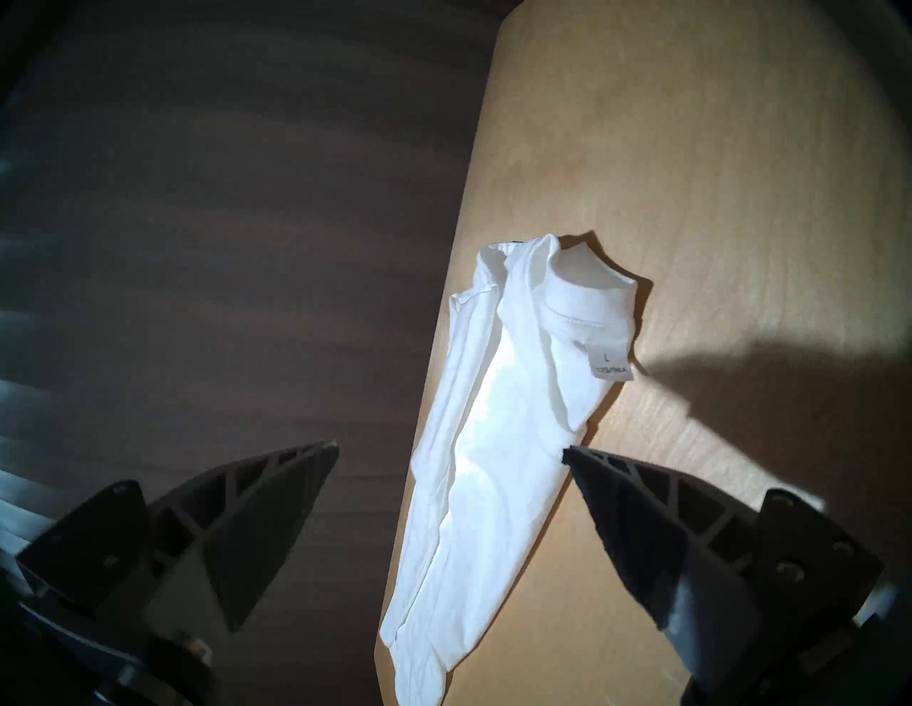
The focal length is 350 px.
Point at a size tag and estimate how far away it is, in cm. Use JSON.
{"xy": [606, 364], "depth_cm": 17.0}
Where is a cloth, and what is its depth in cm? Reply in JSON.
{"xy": [517, 395], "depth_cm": 26.1}
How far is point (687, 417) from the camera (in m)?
0.14
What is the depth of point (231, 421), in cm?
93.4
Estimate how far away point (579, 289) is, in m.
0.18
